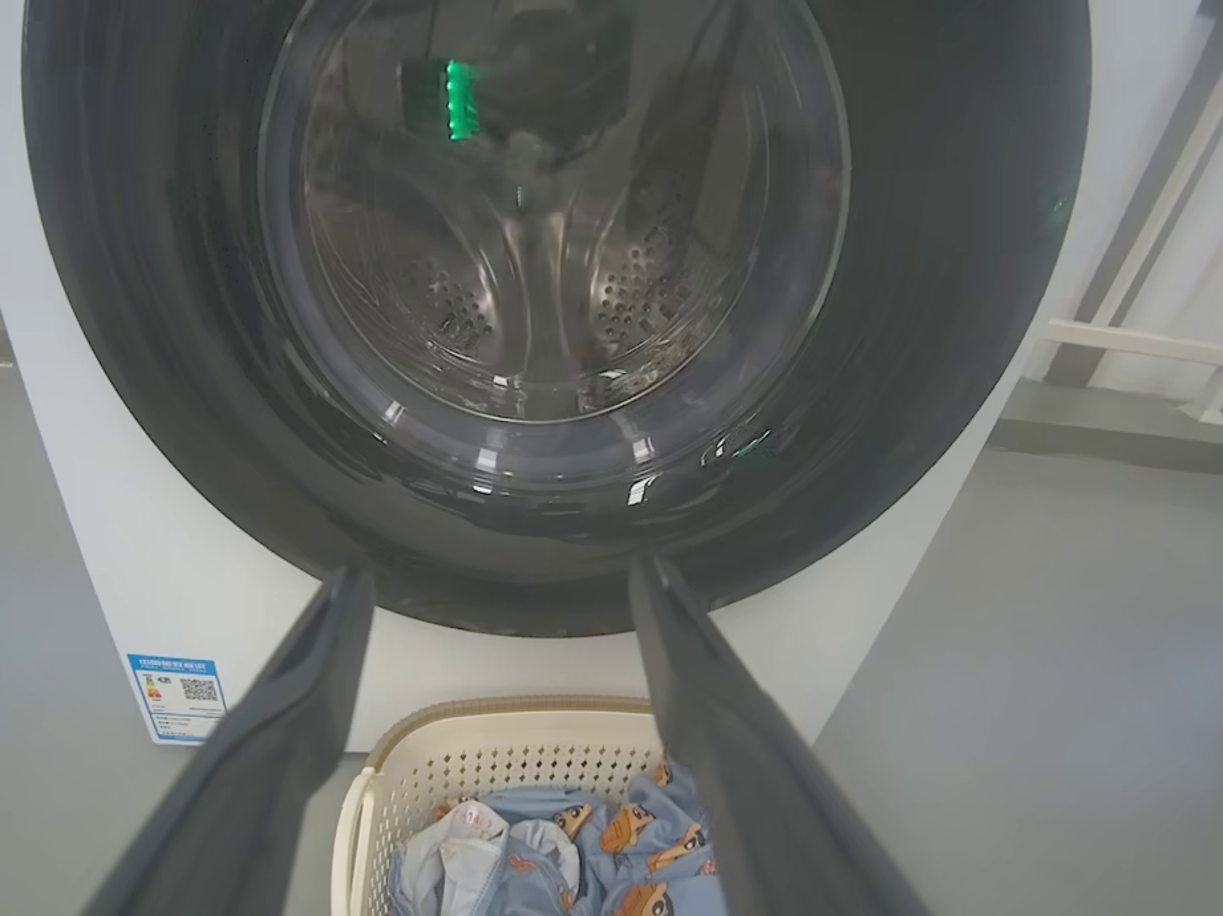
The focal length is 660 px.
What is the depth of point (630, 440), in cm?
41.9
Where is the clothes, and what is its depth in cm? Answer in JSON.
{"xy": [588, 862], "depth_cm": 46.2}
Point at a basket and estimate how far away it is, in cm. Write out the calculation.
Position in the image: (497, 724)
Edges: (331, 876), (607, 695)
Apparent size = sqrt((607 - 331)**2 + (876 - 695)**2) = 330 px
Physical size ~ 22.2 cm
Distance = focal length * physical size / apparent size = 660 * 22.2 / 330 = 44.4 cm
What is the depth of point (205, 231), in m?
0.31
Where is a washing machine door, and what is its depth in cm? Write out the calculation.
Position in the image: (947, 333)
Edges: (77, 318), (1031, 318)
Apparent size = 1031 - 77 = 954 px
Physical size ~ 45.3 cm
Distance = focal length * physical size / apparent size = 660 * 45.3 / 954 = 31.3 cm
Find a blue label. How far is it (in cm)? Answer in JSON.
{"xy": [175, 690], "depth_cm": 50.3}
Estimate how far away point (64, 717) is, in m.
0.58
